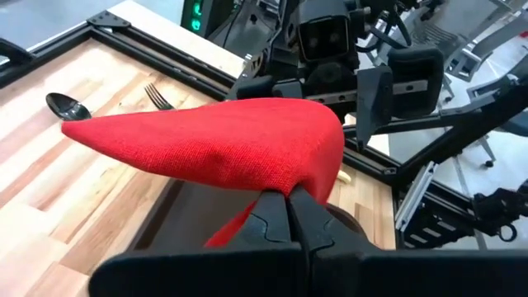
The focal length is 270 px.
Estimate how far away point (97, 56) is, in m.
0.51
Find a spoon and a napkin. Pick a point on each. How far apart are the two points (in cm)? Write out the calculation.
Spoon: at (67, 107), depth ≈ 40.6 cm
Napkin: at (257, 144), depth ≈ 11.1 cm
Gap across the image ≈ 30.8 cm
Depth gap = 40.6 - 11.1 = 29.5 cm
Total distance = √(gap across the image² + depth gap²) = √(30.8² + 29.5²) = 42.6 cm
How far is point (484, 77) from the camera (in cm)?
297.8
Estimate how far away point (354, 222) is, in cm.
48.2
